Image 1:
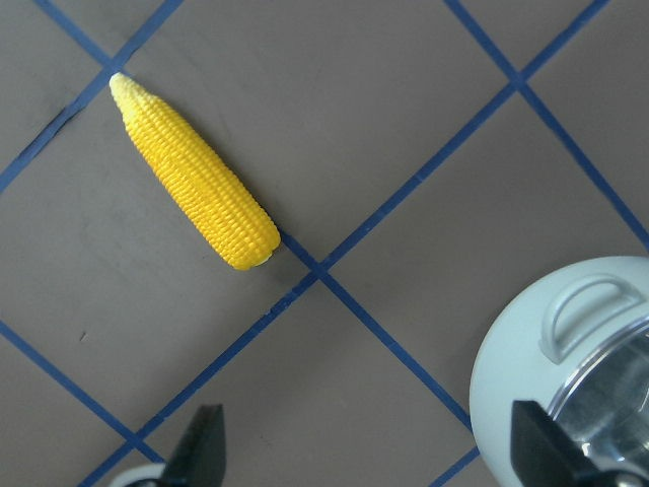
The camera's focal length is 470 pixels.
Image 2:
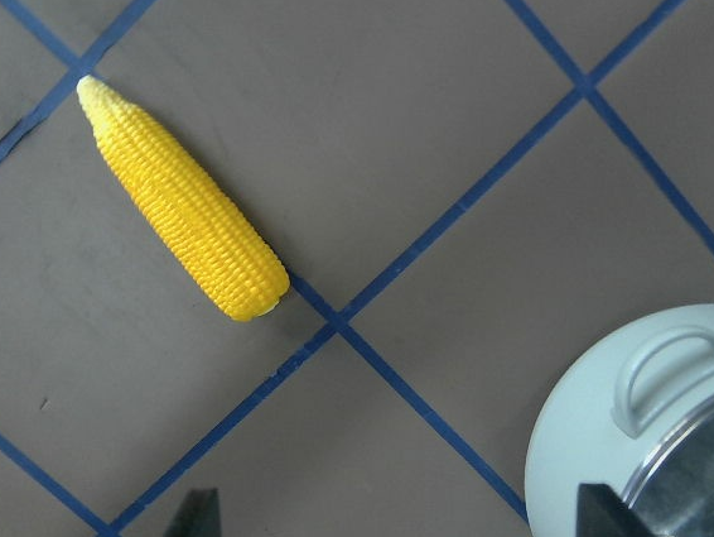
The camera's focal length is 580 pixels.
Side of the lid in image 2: right.
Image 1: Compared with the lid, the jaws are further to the left in the image.
